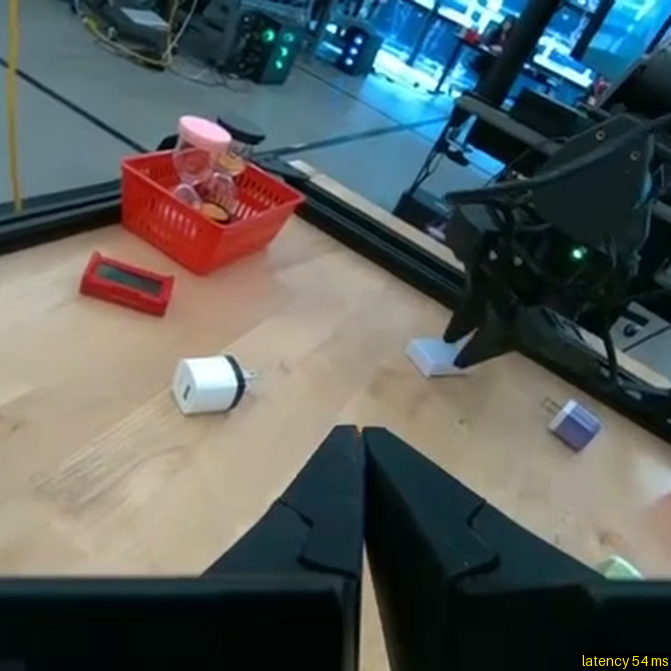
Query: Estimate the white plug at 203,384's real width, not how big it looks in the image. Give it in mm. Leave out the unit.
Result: 45
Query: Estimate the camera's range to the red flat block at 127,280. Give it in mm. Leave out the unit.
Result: 436
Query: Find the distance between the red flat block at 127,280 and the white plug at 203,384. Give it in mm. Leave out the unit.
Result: 125
